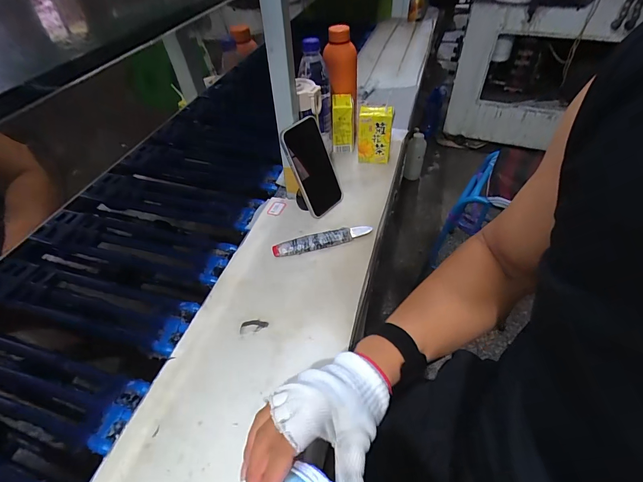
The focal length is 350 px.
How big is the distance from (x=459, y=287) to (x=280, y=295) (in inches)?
9.80

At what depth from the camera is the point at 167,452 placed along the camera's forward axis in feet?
1.240

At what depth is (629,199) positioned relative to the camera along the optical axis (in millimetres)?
251

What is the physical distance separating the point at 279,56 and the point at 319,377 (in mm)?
449

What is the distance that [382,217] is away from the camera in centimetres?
61.9

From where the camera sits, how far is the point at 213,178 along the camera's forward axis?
34.02 inches

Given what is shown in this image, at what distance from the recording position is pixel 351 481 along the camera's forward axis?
0.292 m

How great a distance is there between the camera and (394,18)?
1.487 m

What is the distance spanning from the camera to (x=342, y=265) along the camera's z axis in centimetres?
54.5

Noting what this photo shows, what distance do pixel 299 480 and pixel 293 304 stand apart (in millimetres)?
232

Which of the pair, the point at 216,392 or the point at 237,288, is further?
the point at 237,288

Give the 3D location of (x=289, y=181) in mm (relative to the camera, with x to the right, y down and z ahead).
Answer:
(-61, -112, 656)

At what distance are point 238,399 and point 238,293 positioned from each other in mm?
155

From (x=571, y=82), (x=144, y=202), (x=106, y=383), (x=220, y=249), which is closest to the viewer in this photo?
(x=106, y=383)

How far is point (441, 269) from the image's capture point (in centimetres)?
43.4

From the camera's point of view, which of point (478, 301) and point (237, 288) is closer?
point (478, 301)

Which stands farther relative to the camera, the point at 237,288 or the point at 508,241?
the point at 237,288

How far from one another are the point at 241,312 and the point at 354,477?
0.263m

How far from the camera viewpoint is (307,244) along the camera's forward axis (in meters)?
0.560

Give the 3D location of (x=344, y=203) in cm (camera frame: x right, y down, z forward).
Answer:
(4.2, -7.0, 64.1)

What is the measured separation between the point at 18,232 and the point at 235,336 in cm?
57.4

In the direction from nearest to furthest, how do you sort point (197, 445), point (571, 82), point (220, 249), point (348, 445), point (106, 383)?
point (348, 445) < point (197, 445) < point (106, 383) < point (220, 249) < point (571, 82)

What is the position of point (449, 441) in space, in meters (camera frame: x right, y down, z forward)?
(0.169, 0.264, 0.454)
